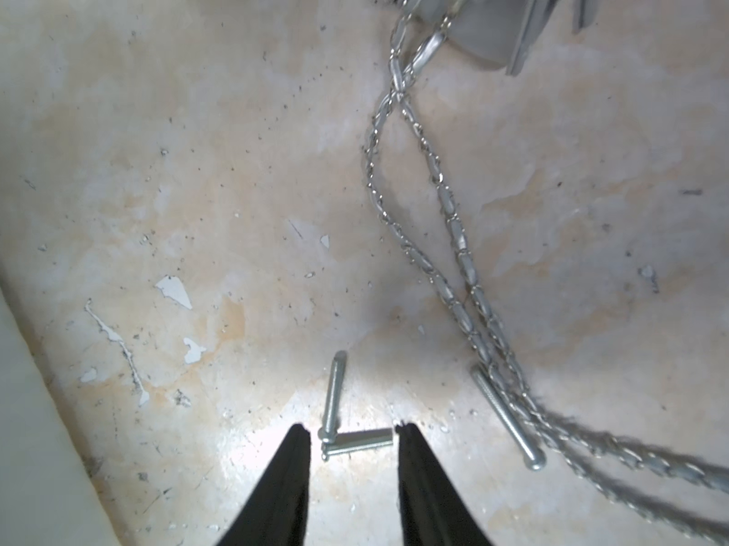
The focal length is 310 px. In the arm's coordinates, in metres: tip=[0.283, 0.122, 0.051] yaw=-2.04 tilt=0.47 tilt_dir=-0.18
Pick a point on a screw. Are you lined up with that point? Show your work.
Screw: pixel (336, 381)
Spot straight below the gripper: (350, 390)
Error right in the image ≈ -0.006 m
Error up in the image ≈ 0.004 m
Image right, in the arm's axes = (cos(yaw), sin(yaw)) = (cos(-2.04), sin(-2.04)) = (-0.452, -0.892)
Image up, in the arm's axes = (-sin(yaw), cos(yaw)) = (0.892, -0.452)
Move = error right * image right + error up * image up = -0.006 * (-0.452, -0.892) + 0.004 * (0.892, -0.452) = (0.006, 0.004) m
Target = tip + move = (0.283, 0.122) + (0.006, 0.004) = (0.289, 0.126) m
Length of the move = sqrt(0.006^2 + 0.004^2) = 0.007 m
Lined up (within 0.02 m)? 0.007 < 0.02, so yes
